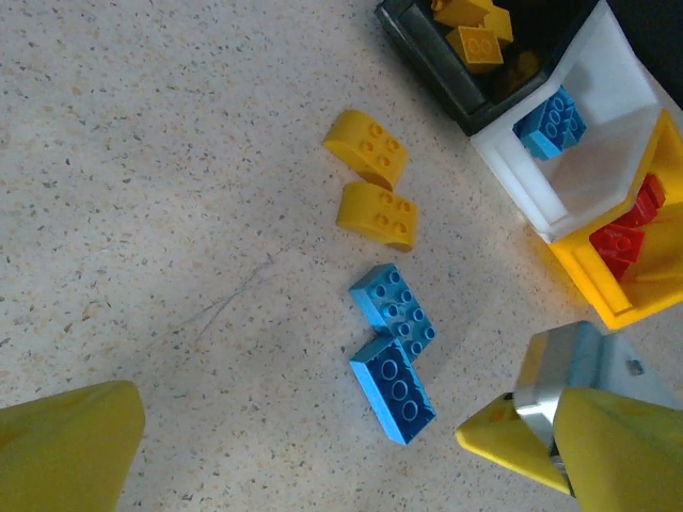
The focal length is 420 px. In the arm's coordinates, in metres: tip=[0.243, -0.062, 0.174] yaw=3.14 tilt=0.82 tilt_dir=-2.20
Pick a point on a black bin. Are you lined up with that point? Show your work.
Black bin: pixel (427, 64)
Where the gripper would land, going straight down: (192, 357)
Offset right in the picture ≈ 0.148 m
Offset up in the picture ≈ 0.211 m
Picture right, in the arm's axes = (cos(yaw), sin(yaw)) = (cos(3.14), sin(3.14)) = (-1.000, 0.002)
Picture up, in the arm's axes = (-sin(yaw), cos(yaw)) = (-0.002, -1.000)
Move = offset right × picture right + offset up × picture up = 0.148 × (-1.000, 0.002) + 0.211 × (-0.002, -1.000) = (-0.148, -0.211) m
New position = tip + move = (0.243, -0.062) + (-0.148, -0.211) = (0.095, -0.273) m
Distance to move = √((-0.148)² + (-0.211)²) = 0.258 m
Lined up (within 0.02 m)? 0.258 ≥ 0.02, so no
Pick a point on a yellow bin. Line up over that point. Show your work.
Yellow bin: pixel (598, 293)
Where the gripper would land, going straight down: (192, 357)
Offset right in the picture ≈ 0.349 m
Offset up in the picture ≈ 0.048 m
Picture right, in the arm's axes = (cos(yaw), sin(yaw)) = (cos(3.14), sin(3.14)) = (-1.000, 0.002)
Picture up, in the arm's axes = (-sin(yaw), cos(yaw)) = (-0.002, -1.000)
Move = offset right × picture right + offset up × picture up = 0.349 × (-1.000, 0.002) + 0.048 × (-0.002, -1.000) = (-0.349, -0.047) m
New position = tip + move = (0.243, -0.062) + (-0.349, -0.047) = (-0.106, -0.109) m
Distance to move = √((-0.349)² + (-0.047)²) = 0.352 m
Lined up to begin with (within 0.02 m)? 0.352 ≥ 0.02, so no
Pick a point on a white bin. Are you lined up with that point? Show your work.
White bin: pixel (608, 64)
Where the gripper would land, going straight down: (192, 357)
Offset right in the picture ≈ 0.346 m
Offset up in the picture ≈ 0.262 m
Picture right, in the arm's axes = (cos(yaw), sin(yaw)) = (cos(3.14), sin(3.14)) = (-1.000, 0.002)
Picture up, in the arm's axes = (-sin(yaw), cos(yaw)) = (-0.002, -1.000)
Move = offset right × picture right + offset up × picture up = 0.346 × (-1.000, 0.002) + 0.262 × (-0.002, -1.000) = (-0.347, -0.261) m
New position = tip + move = (0.243, -0.062) + (-0.347, -0.261) = (-0.104, -0.323) m
Distance to move = √((-0.347)² + (-0.261)²) = 0.434 m
Lined up (within 0.02 m)? 0.434 ≥ 0.02, so no
